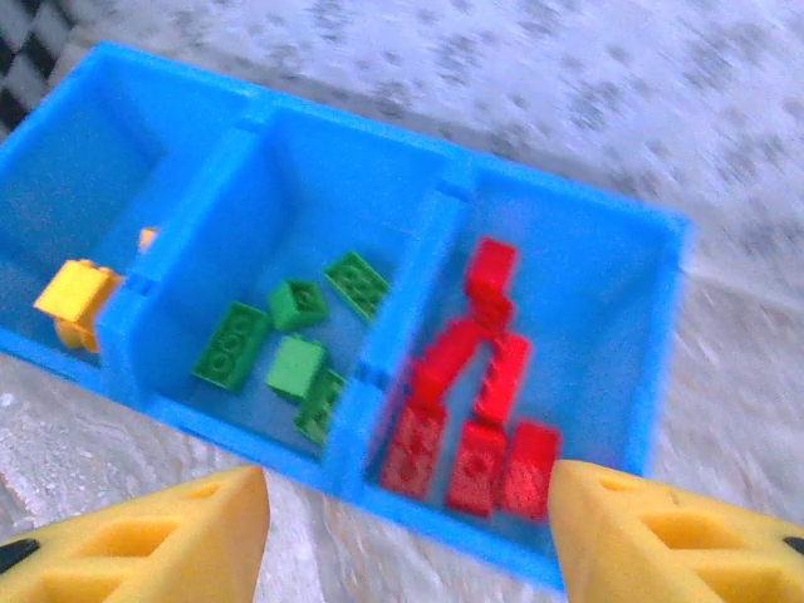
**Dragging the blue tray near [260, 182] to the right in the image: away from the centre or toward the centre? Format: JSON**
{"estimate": "toward the centre"}

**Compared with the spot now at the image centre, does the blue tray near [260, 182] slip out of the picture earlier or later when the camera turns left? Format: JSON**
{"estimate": "later"}

